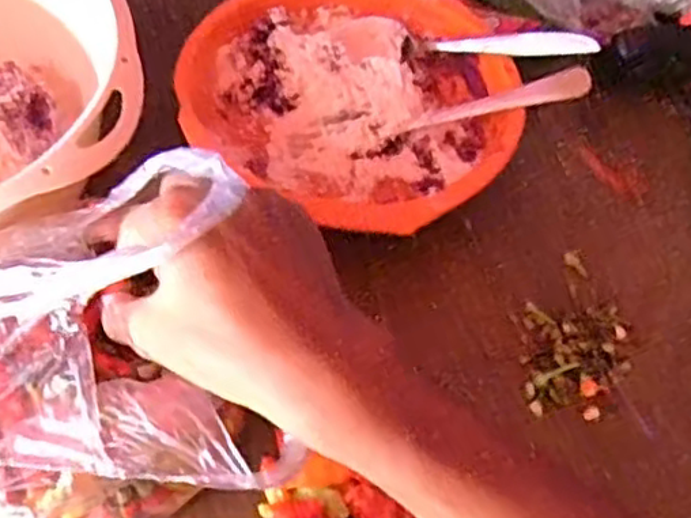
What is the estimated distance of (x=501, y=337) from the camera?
45.3 cm

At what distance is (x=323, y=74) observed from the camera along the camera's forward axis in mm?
507

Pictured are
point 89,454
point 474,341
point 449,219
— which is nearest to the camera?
point 89,454

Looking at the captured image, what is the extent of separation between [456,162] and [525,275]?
0.264 feet

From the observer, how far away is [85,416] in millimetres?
314

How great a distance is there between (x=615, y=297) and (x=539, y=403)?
0.273 feet

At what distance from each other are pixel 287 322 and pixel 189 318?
0.041m

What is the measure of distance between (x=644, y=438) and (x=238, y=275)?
241 millimetres

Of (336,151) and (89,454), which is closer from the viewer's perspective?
(89,454)

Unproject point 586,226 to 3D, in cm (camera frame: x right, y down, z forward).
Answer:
(14.4, -1.9, 49.9)

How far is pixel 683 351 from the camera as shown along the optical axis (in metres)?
0.456

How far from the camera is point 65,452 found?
0.306m

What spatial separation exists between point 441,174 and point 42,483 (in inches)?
11.28

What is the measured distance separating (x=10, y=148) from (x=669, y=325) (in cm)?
39.3

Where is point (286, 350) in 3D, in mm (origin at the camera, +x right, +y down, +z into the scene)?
(-22, 34, 303)

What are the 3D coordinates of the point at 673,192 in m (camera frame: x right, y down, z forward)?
(0.200, -0.041, 0.512)

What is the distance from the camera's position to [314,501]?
38.4 centimetres

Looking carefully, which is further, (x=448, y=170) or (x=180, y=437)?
(x=448, y=170)

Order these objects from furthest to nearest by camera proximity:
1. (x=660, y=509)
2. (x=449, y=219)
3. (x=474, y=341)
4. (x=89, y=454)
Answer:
(x=449, y=219) → (x=474, y=341) → (x=660, y=509) → (x=89, y=454)

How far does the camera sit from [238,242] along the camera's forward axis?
317 millimetres

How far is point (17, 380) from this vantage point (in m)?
0.335

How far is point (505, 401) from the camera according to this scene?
42.9 centimetres

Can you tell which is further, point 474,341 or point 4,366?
point 474,341
